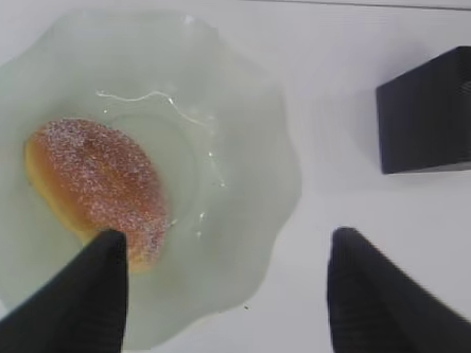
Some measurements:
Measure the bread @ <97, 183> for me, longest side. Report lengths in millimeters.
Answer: ~106mm.
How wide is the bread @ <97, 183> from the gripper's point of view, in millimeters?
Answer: ~67mm.
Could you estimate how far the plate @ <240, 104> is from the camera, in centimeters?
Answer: ~37.1cm.
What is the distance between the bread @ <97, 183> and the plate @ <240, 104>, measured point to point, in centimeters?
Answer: ~11.7cm.
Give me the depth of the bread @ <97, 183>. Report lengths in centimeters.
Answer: ~31.3cm.
